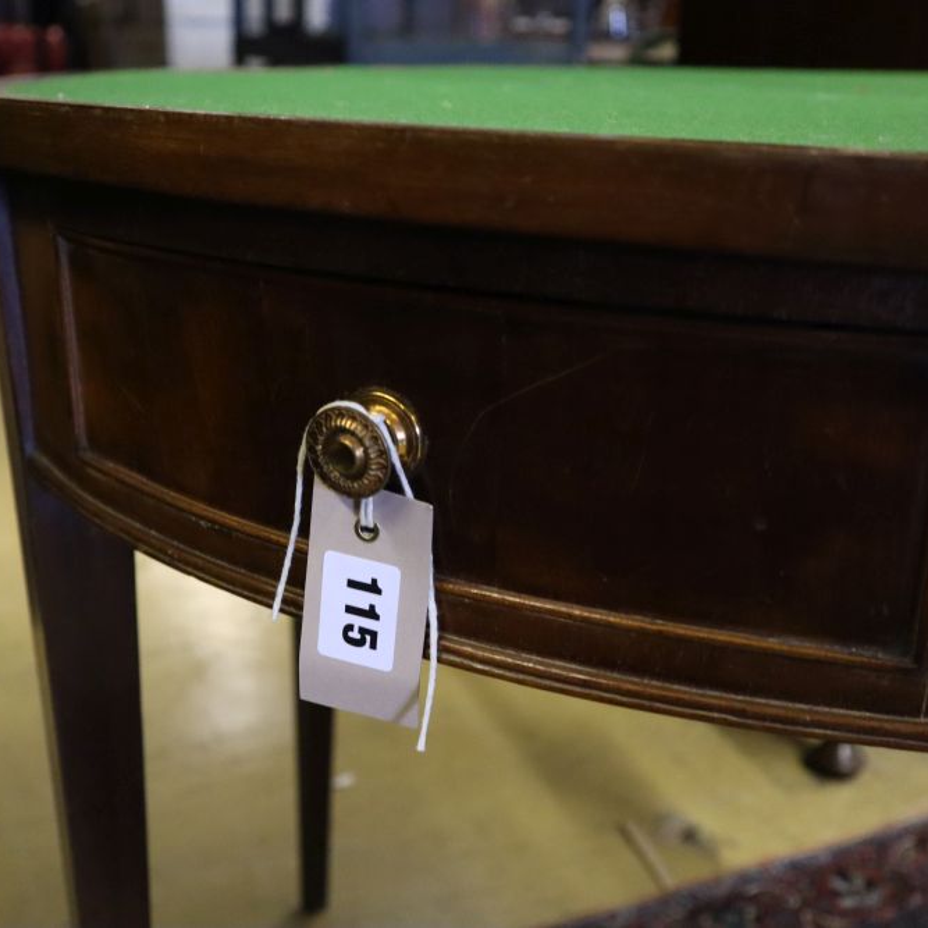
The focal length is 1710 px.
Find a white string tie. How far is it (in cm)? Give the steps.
Position in the image: (366, 525)
Edge pixels: (316, 411), (425, 750)
Size in pixels = √((425 - 316)² + (750 - 411)²) = 356 px
Real size ≈ 12.3 cm
Distance from the camera = focal length × real size / size in pixels = 1710 × 12.3 / 356 = 59.1 cm
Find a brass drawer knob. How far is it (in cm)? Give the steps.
Position in the image: (363, 443)
Edge pixels: (313, 466), (416, 416)
Size in pixels = √((416 - 313)² + (466 - 416)²) = 114 px
Real size ≈ 3.8 cm
Distance from the camera = focal length × real size / size in pixels = 1710 × 3.8 / 114 = 57.0 cm
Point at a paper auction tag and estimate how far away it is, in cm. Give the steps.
Position in the image: (366, 607)
Edge pixels: (363, 713), (380, 493)
Size in pixels = √((380 - 363)² + (713 - 493)²) = 221 px
Real size ≈ 7.9 cm
Distance from the camera = focal length × real size / size in pixels = 1710 × 7.9 / 221 = 61.1 cm
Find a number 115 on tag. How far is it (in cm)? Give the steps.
Position in the image: (359, 610)
Edge pixels: (354, 555), (363, 665)
Size in pixels = √((363 - 354)² + (665 - 555)²) = 110 px
Real size ≈ 3.9 cm
Distance from the camera = focal length × real size / size in pixels = 1710 × 3.9 / 110 = 60.6 cm
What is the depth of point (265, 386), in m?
0.608
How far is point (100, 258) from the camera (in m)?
0.644
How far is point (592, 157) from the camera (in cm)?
50.7
